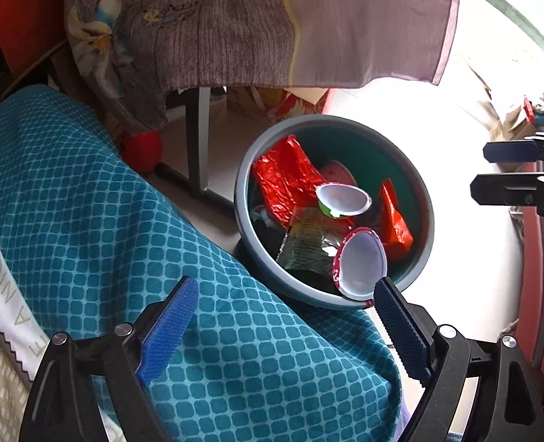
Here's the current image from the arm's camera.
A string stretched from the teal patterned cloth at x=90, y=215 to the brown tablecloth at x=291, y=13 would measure 449 mm.
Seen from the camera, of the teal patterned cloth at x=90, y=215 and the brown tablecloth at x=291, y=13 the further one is the brown tablecloth.
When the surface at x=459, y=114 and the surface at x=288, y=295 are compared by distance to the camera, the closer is the surface at x=288, y=295.
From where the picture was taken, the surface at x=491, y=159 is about 144 mm away.
